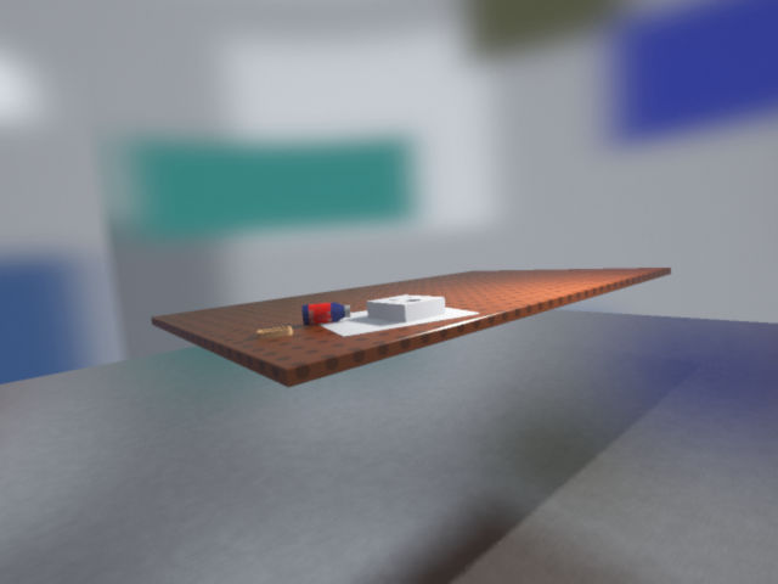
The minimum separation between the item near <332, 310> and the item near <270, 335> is 5.6 centimeters.
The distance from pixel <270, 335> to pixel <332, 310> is 16.5 centimeters.
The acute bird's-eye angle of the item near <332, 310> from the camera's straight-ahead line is 85°.
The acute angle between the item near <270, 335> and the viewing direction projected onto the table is 70°.
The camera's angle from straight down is 84°.
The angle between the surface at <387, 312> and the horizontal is 90°.
